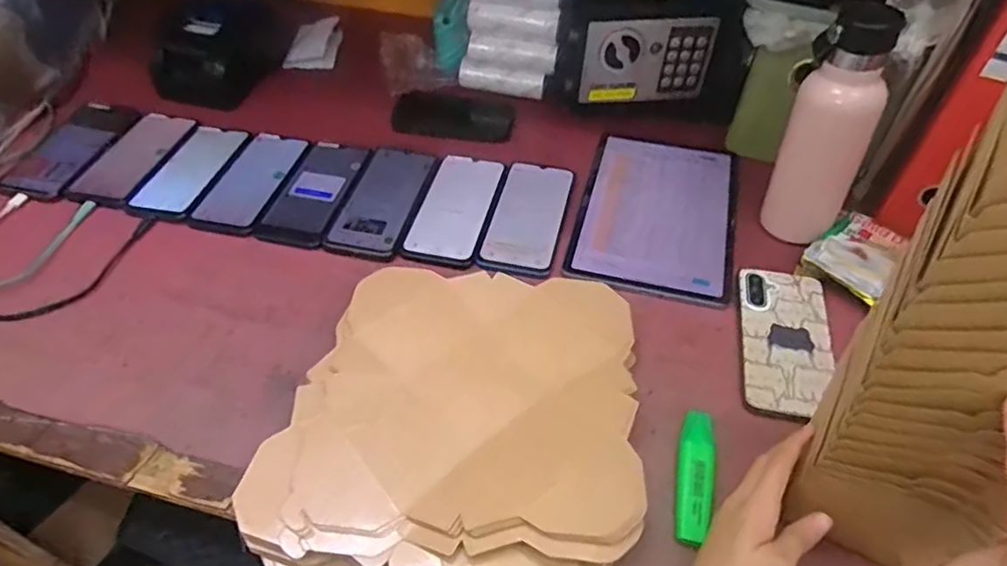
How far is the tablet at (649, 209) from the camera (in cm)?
65.1
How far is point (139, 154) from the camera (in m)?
0.688
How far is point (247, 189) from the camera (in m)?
0.668
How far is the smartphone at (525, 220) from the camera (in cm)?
65.1
